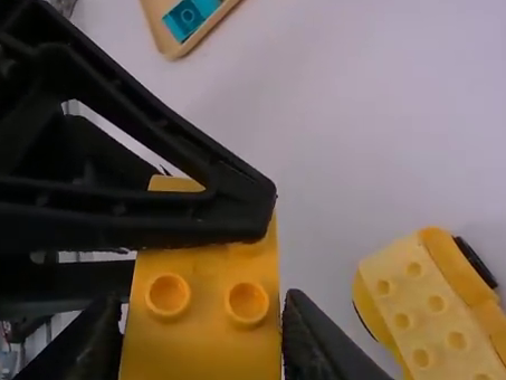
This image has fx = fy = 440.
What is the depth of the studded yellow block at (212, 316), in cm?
8.4
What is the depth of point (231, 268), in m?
0.09
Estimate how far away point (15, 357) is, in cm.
46.1
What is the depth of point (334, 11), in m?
0.34
